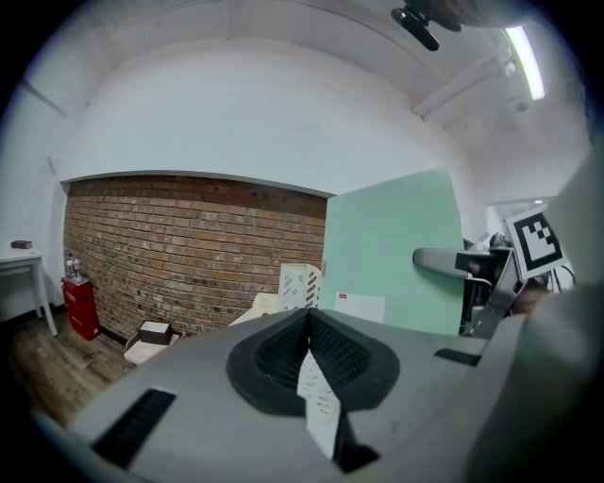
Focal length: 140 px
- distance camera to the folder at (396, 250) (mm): 199
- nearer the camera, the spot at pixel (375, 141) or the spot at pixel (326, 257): spot at pixel (326, 257)
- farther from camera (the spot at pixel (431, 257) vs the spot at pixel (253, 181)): spot at pixel (253, 181)
